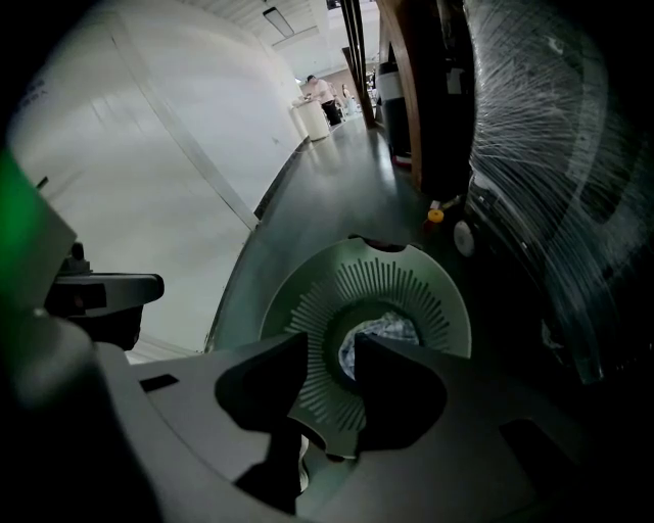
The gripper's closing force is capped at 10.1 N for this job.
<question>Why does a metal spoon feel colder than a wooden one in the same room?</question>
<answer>Metal conducts heat away from your hand faster than wood does.</answer>
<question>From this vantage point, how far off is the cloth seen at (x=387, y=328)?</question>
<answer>37.8 centimetres.</answer>
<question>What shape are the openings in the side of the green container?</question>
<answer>Long, narrow slots</answer>
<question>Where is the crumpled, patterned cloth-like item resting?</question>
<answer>It is inside the green slotted basket.</answer>
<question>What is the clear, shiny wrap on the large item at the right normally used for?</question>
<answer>Plastic wrap like that is normally used to protect items and hold them together during storage or moving.</answer>
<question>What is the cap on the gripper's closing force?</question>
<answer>10.1 N</answer>
